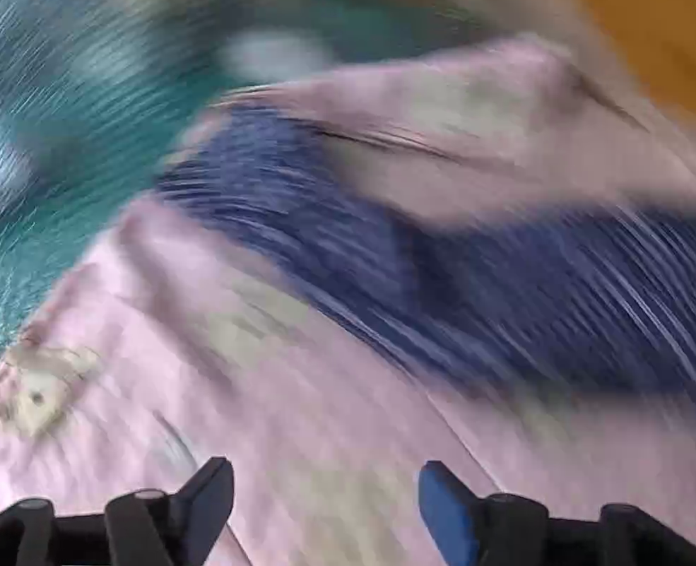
Is it the case that the surface at <425, 51> is closer to the camera than the surface at <668, 307>?
a. No
b. Yes
=> a.
Is it the case that the surface at <691, 502> is closer to the camera than the surface at <543, 179>?
a. Yes
b. No
=> a.
Is it the case that the surface at <444, 13> is closer to the camera than the surface at <139, 365>?
a. Yes
b. No
=> b.
